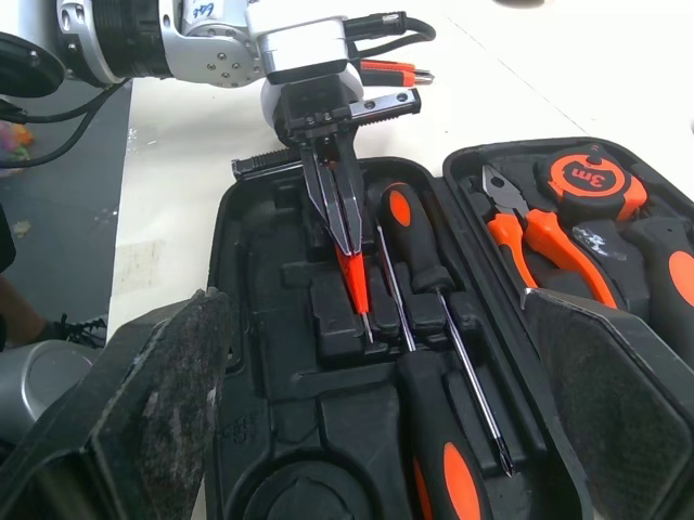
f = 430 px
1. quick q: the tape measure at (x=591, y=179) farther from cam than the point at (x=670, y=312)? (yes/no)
Yes.
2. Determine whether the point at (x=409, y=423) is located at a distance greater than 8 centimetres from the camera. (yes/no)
Yes.
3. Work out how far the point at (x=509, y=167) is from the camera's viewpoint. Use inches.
~11.8 inches.
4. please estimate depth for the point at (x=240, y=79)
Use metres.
~0.296 metres.
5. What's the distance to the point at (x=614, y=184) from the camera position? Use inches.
~10.7 inches.
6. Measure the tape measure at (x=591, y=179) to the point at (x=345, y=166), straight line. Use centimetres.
~16.5 centimetres.
